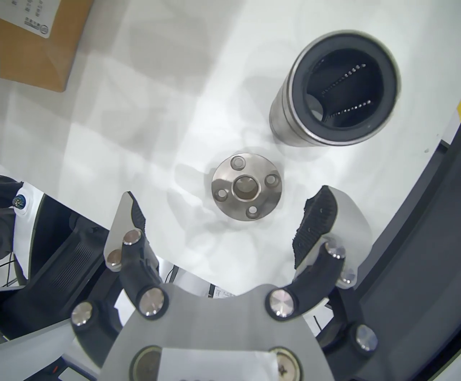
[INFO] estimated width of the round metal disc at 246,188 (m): 0.062
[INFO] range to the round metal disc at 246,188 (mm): 154
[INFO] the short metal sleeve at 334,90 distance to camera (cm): 11.1
